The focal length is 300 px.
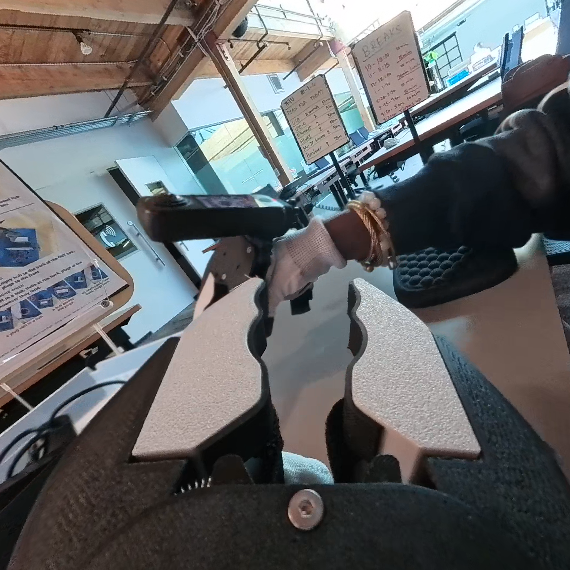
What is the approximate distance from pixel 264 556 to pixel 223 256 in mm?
271

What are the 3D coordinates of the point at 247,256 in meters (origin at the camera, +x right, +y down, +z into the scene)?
(-0.031, -0.024, 0.268)

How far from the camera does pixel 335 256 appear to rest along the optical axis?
289 millimetres

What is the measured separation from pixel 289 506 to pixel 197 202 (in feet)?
0.738

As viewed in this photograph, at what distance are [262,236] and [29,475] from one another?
0.302 metres

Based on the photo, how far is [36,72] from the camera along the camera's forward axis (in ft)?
13.185

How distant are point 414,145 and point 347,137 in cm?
41.5

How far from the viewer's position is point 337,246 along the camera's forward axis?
0.294 metres

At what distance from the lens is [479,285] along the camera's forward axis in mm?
273

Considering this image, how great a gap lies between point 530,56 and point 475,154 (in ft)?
16.479

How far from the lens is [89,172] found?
4769 millimetres

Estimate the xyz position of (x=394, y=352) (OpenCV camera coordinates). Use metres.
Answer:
(0.032, 0.020, 0.083)

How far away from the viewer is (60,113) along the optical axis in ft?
15.045

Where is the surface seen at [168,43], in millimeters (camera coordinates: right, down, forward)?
(-1657, -3509, 4781)

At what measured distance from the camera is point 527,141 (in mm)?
259

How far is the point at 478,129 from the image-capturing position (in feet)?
5.494

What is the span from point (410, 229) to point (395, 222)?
1.7cm

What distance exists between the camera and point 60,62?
4215 mm
